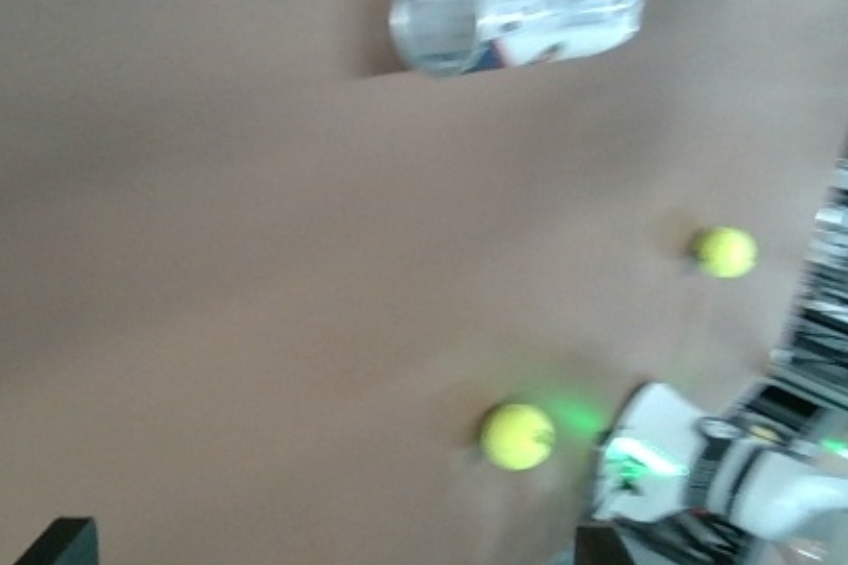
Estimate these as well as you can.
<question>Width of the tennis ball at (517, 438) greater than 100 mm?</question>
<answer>No.</answer>
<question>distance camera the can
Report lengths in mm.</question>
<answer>531</answer>
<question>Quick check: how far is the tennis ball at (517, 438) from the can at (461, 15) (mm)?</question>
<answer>458</answer>
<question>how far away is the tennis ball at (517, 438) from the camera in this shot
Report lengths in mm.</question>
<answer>825</answer>
